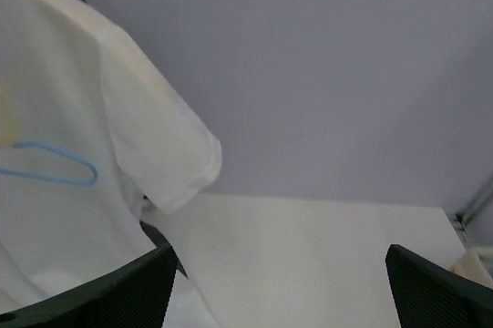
the white t-shirt seen at (87, 93) sideways correction	0.18 meters left
jaw tips to the white t-shirt seen at (87, 93) forward along the approach axis	0.20 meters
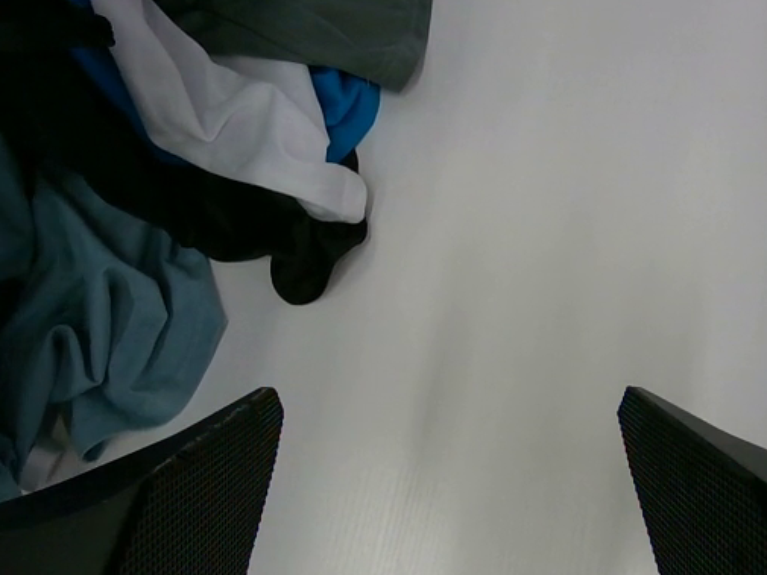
the black garment seen at (34, 96) sideways correction	0.23 meters left
jaw tips to the black garment seen at (34, 96) forward along the approach axis	0.23 meters
